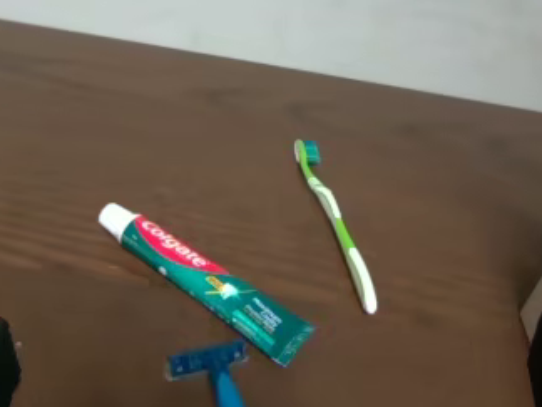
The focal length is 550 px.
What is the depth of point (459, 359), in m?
0.311
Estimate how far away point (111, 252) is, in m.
0.337
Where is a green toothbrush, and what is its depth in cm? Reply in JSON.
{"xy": [306, 149], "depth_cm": 45.4}
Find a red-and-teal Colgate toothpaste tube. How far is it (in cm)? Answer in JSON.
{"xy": [276, 330], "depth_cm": 29.2}
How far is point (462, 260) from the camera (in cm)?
38.7
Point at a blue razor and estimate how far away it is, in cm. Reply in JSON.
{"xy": [209, 359], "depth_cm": 28.0}
